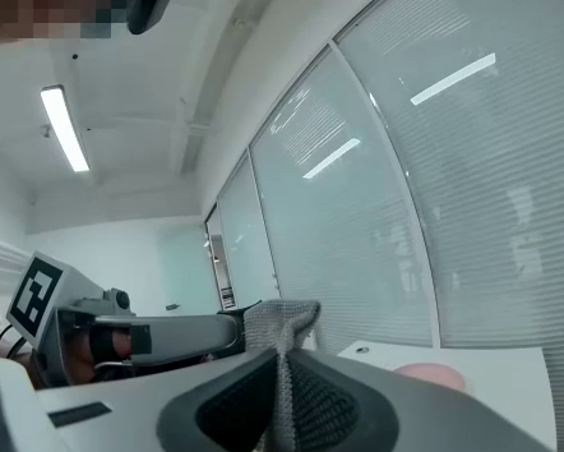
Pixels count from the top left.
d_depth(the plate @ 430,373, the grey cloth @ 282,326): 0.28 metres
camera range gap the surface at 204,120 over the surface at 443,161: 1.87 metres
estimated depth of the surface at 126,277: 2.17 metres
the surface at 163,118 distance from viewpoint: 2.14 metres
the grey cloth @ 282,326–the plate @ 430,373 distance: 0.64 metres
